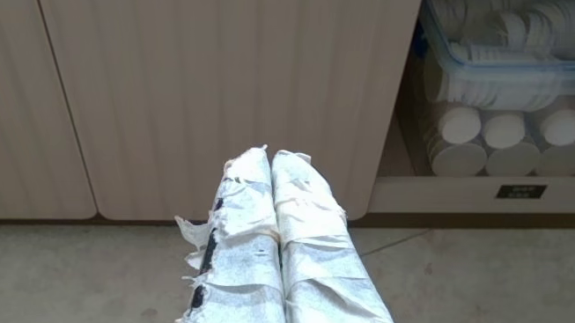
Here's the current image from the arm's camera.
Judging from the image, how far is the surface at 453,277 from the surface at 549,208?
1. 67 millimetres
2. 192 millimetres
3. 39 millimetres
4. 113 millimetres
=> 2
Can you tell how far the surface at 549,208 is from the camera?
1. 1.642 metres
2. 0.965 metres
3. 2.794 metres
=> 2
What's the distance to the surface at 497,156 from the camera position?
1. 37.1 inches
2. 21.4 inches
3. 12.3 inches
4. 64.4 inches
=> 1
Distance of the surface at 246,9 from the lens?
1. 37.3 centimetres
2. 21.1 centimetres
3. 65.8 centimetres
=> 3
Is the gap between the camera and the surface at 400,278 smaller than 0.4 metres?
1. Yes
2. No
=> 2
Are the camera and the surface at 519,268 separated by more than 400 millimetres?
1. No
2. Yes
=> 2
